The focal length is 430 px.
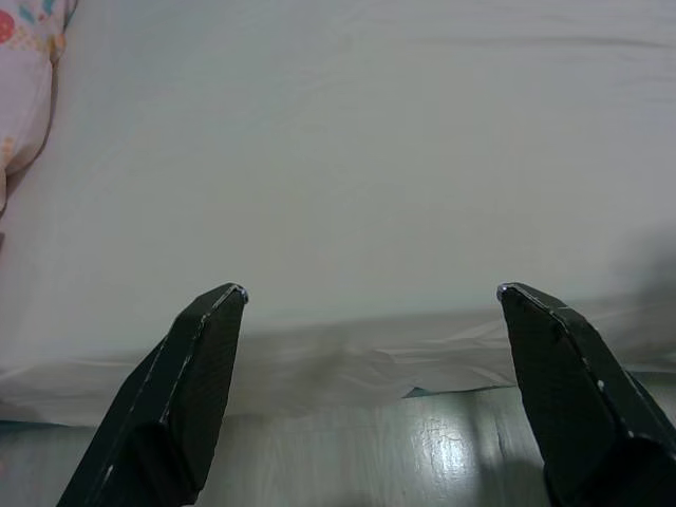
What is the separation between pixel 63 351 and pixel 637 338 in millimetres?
456

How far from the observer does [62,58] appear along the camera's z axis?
1.533 ft

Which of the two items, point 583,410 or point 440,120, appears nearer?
point 583,410

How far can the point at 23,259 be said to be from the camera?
387mm

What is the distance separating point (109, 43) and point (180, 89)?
11.6cm

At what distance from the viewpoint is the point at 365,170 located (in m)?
0.357

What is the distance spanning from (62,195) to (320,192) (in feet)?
0.819

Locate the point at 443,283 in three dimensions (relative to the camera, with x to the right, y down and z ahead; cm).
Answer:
(7.7, 2.3, 31.9)

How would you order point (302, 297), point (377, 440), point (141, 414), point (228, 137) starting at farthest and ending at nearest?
point (377, 440) > point (228, 137) > point (302, 297) > point (141, 414)

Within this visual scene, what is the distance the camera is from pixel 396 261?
32.8cm

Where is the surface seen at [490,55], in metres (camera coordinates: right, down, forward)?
(0.136, -0.177, 0.384)

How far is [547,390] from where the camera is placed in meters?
0.085

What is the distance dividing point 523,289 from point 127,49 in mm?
495

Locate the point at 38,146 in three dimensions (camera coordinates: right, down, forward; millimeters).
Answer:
(-293, -103, 417)

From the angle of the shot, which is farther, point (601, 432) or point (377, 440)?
point (377, 440)

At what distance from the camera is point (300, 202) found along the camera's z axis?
35.7 centimetres

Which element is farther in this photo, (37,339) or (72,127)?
(72,127)

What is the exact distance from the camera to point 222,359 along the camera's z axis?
9.4 cm

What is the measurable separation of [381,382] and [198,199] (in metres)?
0.232

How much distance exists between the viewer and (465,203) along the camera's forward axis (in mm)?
335

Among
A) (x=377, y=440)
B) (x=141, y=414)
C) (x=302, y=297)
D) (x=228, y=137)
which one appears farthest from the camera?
(x=377, y=440)

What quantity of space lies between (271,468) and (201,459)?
70.9 cm

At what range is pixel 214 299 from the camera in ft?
0.311
